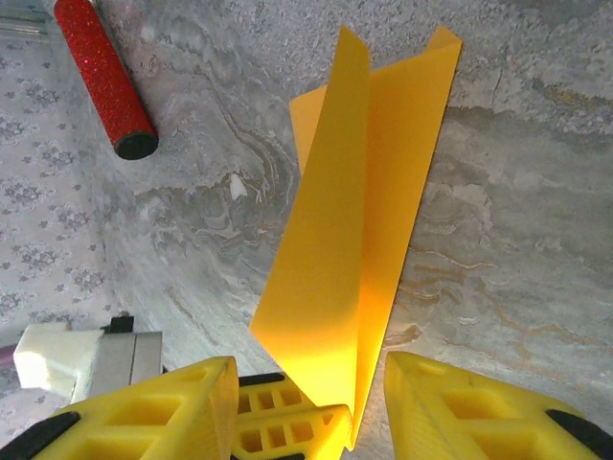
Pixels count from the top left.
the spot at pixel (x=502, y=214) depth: 12.6 cm
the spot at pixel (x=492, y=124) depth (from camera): 12.2 cm
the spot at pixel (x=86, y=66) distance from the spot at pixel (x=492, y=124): 37.5 cm
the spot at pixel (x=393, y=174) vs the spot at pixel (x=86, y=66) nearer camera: the spot at pixel (x=393, y=174)
